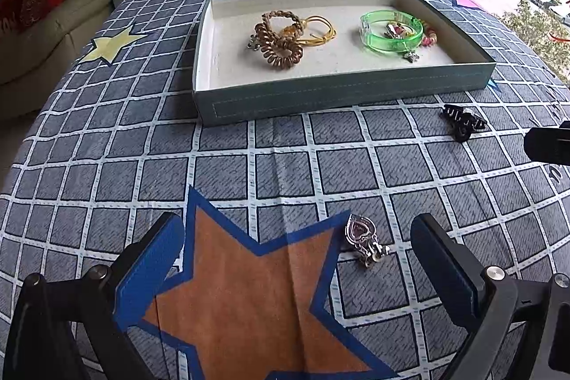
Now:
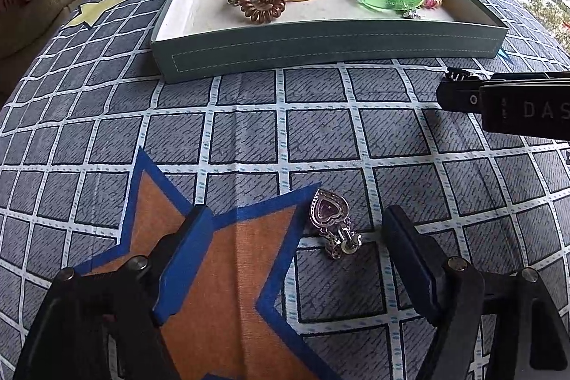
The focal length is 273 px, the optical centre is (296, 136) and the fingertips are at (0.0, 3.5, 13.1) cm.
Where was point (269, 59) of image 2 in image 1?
[296, 106]
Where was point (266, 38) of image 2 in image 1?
[294, 88]
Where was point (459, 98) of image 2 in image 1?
[453, 131]
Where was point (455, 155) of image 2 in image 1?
[453, 179]
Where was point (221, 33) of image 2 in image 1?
[255, 85]
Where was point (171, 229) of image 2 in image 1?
[230, 255]
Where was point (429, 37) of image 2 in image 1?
[428, 79]
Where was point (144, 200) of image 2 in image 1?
[202, 232]
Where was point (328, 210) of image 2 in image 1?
[359, 230]
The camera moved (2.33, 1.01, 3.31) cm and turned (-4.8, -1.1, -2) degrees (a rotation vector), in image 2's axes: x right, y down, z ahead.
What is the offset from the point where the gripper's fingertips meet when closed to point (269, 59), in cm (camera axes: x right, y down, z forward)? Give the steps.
Match in image 1: (296, 106)
Lens distortion: small
Corrected for the turn = (296, 106) rotated by (4.8, 1.1, 2) degrees = (303, 83)
Shift in x = 303 - 269 = 34 px
Pixels from centre = 303 - 296 = 7 px
Depth = (focal length * move right - pixels from centre * move ahead) / shift = (273 * 2.33 - 7 * 3.31) / 34 = (636.09 - 23.17) / 34 = 612.92 / 34 = 18.0 cm
Right of the camera = (x - centre x) * depth / focal length = (269 - 296) * 18.0 / 273 = -1.8 cm
Down from the camera = (y - centre y) * depth / focal length = (59 - 136) * 18.0 / 273 = -5.1 cm
Offset = (right, down, depth) - fingertips = (-1.8, -5.1, 18.0) - (0.0, 3.5, 13.1) = (-1.8, -8.6, 4.9) cm
Would closing now pinch that exact spot? no
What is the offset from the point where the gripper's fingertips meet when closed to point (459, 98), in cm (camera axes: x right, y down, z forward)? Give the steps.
Match in image 1: (453, 131)
Lens distortion: too large to triangulate
Depth: about 13.8 cm
Right of the camera: about 9.5 cm
Down from the camera: about -2.2 cm
Offset = (right, down, depth) - fingertips = (9.5, -2.2, 13.8) - (0.0, 3.5, 13.1) = (9.5, -5.7, 0.7) cm
Would closing now pinch that exact spot? no
